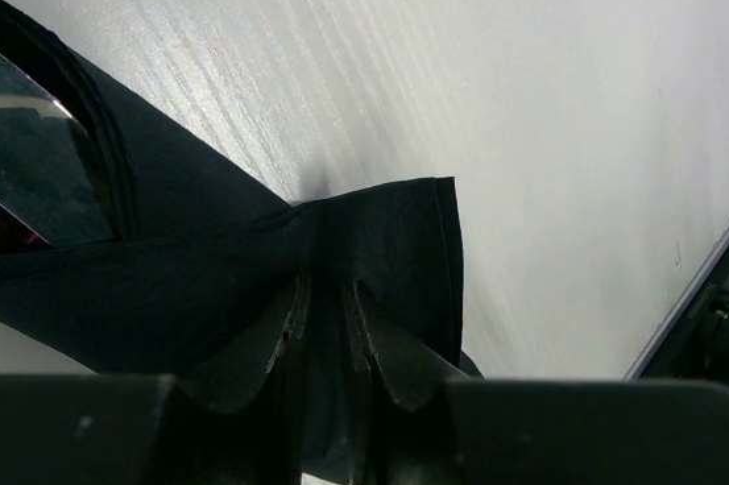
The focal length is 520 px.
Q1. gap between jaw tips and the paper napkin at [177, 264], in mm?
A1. About 44 millimetres from the paper napkin at [177, 264].

